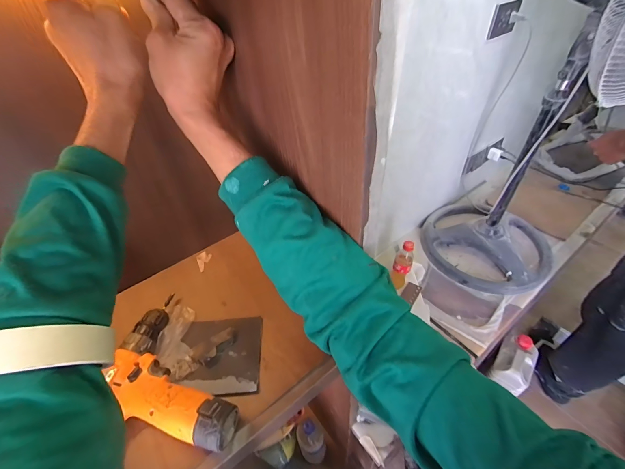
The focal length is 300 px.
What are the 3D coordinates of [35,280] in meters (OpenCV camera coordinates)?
(-0.180, 0.030, 0.199)

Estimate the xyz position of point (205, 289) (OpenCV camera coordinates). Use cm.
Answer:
(-18.8, 9.6, 53.3)

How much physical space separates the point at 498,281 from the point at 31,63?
3.773 ft

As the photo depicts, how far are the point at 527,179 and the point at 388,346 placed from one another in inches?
54.48

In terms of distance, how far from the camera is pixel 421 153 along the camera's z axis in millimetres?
966

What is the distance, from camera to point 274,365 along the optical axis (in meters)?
0.434

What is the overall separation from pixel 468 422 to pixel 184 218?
480 millimetres

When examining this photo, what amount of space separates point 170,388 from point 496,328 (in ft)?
2.715

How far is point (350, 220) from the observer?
0.917ft

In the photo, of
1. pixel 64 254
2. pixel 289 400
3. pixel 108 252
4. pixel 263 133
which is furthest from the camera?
pixel 289 400

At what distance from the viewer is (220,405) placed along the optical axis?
36.3 cm

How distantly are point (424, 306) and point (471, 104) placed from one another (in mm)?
638

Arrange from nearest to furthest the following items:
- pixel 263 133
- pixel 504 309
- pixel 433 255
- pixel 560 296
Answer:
pixel 263 133 → pixel 504 309 → pixel 433 255 → pixel 560 296

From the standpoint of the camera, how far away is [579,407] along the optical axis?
1.120 meters

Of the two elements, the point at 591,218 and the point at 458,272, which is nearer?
the point at 458,272

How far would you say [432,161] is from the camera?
40.29 inches

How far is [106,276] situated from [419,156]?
93.2cm

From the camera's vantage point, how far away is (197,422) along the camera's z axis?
34.2 cm

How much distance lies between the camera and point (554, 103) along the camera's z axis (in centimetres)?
72.6

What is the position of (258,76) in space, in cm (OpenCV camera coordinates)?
(-5.2, -15.3, 29.6)

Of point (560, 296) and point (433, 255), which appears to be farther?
point (560, 296)

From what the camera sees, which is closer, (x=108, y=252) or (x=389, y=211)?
(x=108, y=252)

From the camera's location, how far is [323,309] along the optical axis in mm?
274
